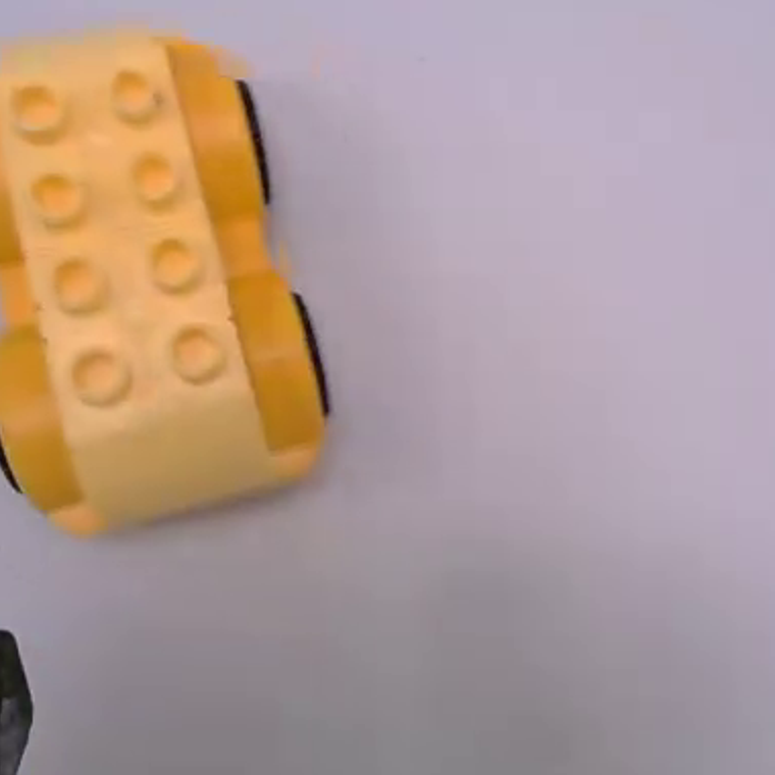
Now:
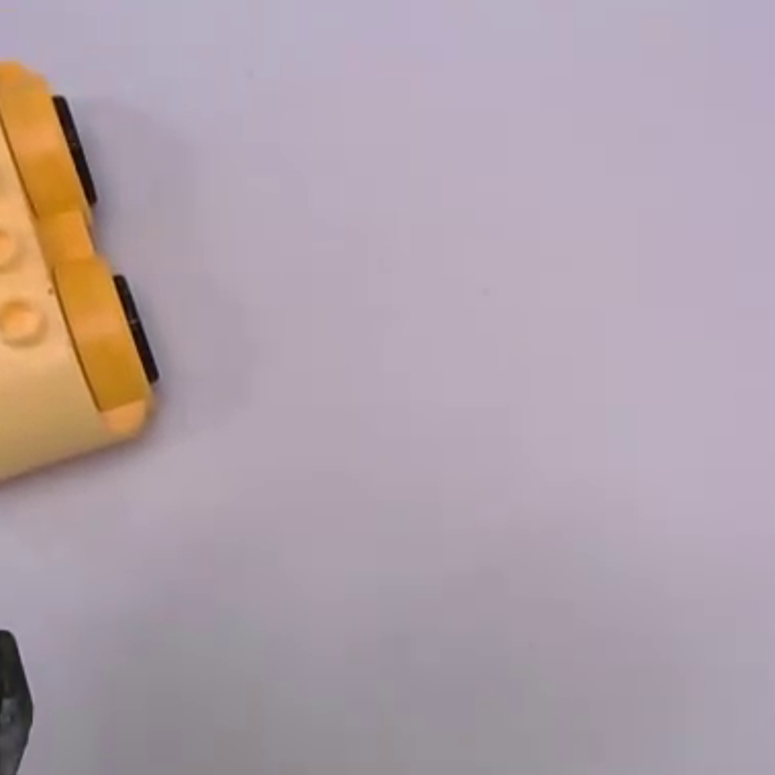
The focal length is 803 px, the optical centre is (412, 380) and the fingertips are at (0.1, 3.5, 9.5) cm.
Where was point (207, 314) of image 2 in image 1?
[380, 335]
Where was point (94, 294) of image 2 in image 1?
[272, 317]
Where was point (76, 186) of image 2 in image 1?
[256, 188]
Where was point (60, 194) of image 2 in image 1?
[237, 196]
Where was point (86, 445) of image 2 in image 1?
[252, 483]
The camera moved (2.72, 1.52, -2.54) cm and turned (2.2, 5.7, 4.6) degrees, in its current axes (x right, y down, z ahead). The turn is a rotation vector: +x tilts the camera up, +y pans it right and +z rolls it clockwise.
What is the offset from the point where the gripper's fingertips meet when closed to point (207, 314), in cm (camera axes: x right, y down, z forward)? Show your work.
Same point in image 1: (380, 335)
Lens distortion: small
With the camera's turn undone = (380, 335) rotated by (-2.2, -5.7, -4.6) degrees = (297, 372)
Parallax in x = 297 − 207 = 90 px
Pixels from centre = 297 − 412 = -115 px
Depth = (focal length × move right − pixels from centre × move ahead) / parallax = (803 × 2.72 − (-115) × (-2.54)) / 90 = (2184.16 − 292.1) / 90 = 1892.06 / 90 = 21.0 cm
Right of the camera = (x − centre x) × depth / focal length = (207 − 412) × 21.0 / 803 = -5.4 cm
Down from the camera = (y − centre y) × depth / focal length = (314 − 380) × 21.0 / 803 = -1.7 cm
Offset = (right, down, depth) − fingertips = (-5.4, -1.7, 21.0) − (0.1, 3.5, 9.5) = (-5.5, -5.2, 11.5) cm
If I closed now, would that point be between the fingertips? no
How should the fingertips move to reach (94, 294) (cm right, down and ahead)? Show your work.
Same point in image 1: (272, 317)
Lens distortion: small
With the camera's turn undone = (272, 317) rotated by (-2.2, -5.7, -4.6) degrees = (185, 362)
Parallax in x = 185 − 94 = 91 px
Pixels from centre = 185 − 412 = -227 px
Depth = (focal length × move right − pixels from centre × move ahead) / parallax = (803 × 2.72 − (-227) × (-2.54)) / 91 = (2184.16 − 576.58) / 91 = 1607.58 / 91 = 17.7 cm
Right of the camera = (x − centre x) × depth / focal length = (94 − 412) × 17.7 / 803 = -7.0 cm
Down from the camera = (y − centre y) × depth / focal length = (294 − 380) × 17.7 / 803 = -1.9 cm
Offset = (right, down, depth) − fingertips = (-7.0, -1.9, 17.7) − (0.1, 3.5, 9.5) = (-7.1, -5.4, 8.2) cm
If I closed now, would that point be between the fingertips? no
